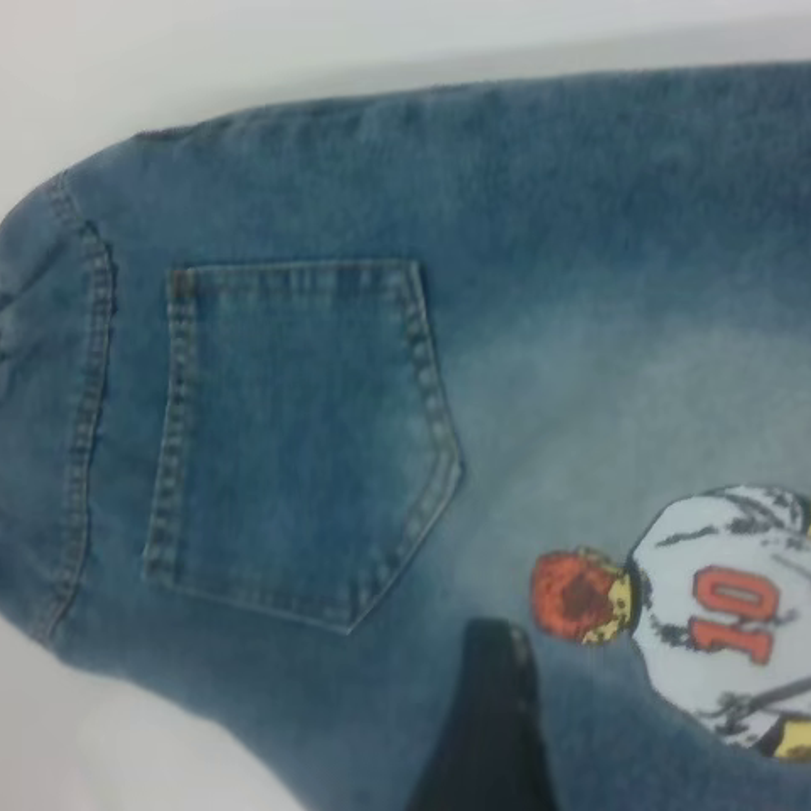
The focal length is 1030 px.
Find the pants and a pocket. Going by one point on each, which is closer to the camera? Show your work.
Pants: at (538, 338), depth: about 30.4 cm
Pocket: at (299, 440), depth: about 35.6 cm
Compare the depths: 30.4 < 35.6
Closer: pants
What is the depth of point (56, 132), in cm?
45.5
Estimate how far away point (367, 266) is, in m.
0.341
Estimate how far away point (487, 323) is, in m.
0.315
